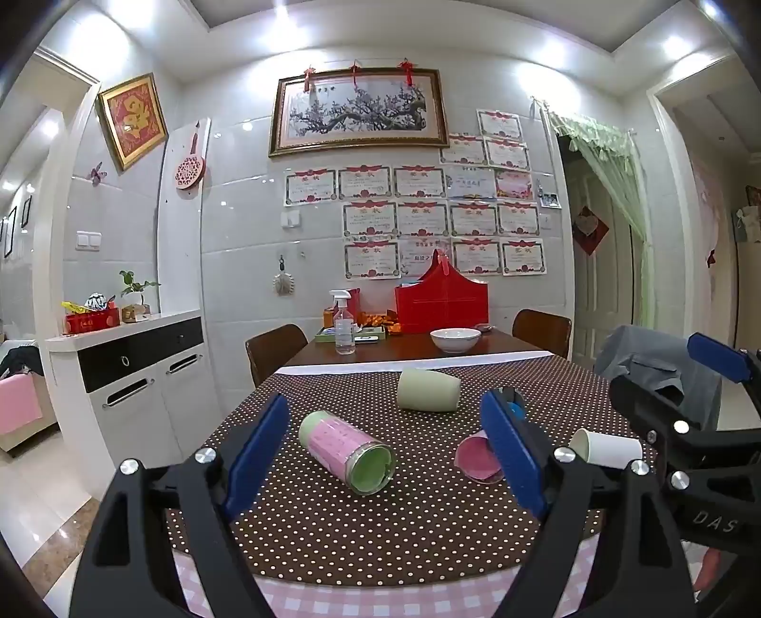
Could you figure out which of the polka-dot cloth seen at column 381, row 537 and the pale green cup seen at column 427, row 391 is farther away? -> The pale green cup.
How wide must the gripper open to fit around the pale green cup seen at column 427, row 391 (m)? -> 0.075 m.
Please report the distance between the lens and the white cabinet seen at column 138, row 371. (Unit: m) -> 0.879 m.
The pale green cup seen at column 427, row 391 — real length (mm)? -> 112 mm.
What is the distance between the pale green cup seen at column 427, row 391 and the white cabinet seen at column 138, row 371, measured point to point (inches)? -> 45.4 in.
